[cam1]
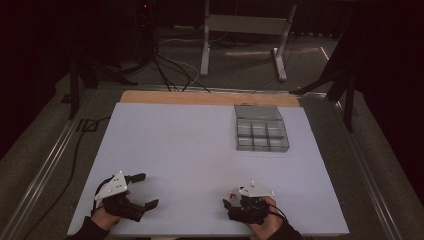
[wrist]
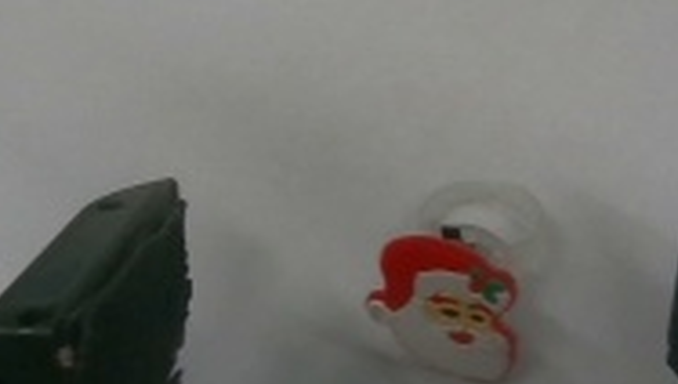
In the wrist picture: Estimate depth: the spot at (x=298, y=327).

approximately 13.0 cm

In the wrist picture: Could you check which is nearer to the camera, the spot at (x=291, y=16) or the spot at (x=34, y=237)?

the spot at (x=34, y=237)

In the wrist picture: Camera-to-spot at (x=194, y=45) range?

approximately 16.2 cm

